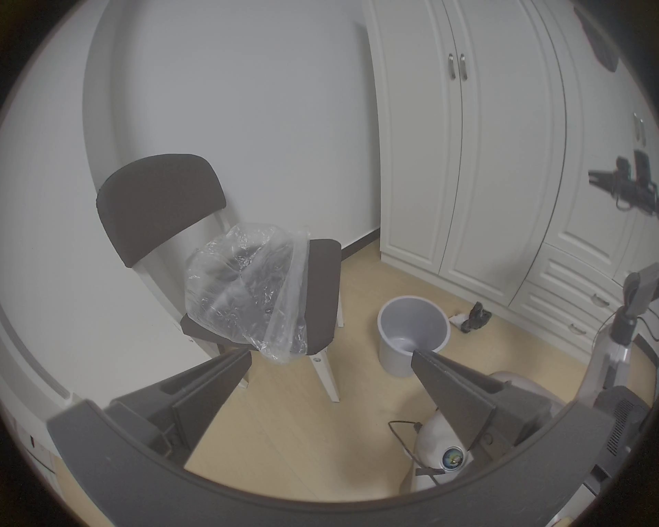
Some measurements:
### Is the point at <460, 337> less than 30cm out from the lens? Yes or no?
no

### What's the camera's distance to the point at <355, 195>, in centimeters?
108.3

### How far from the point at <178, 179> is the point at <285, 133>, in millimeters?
512

